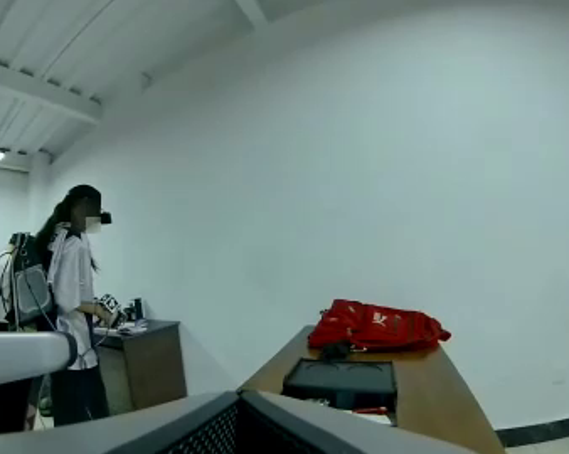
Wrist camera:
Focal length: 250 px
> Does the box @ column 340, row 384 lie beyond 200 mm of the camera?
yes
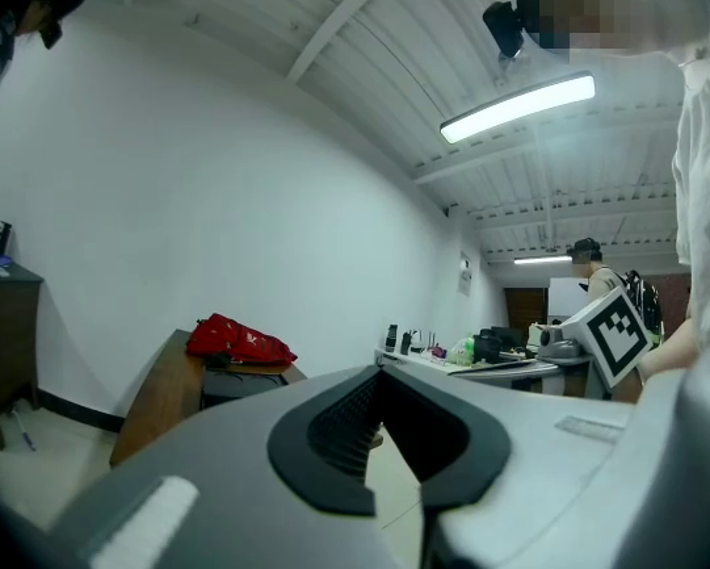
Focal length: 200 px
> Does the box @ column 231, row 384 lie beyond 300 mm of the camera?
yes
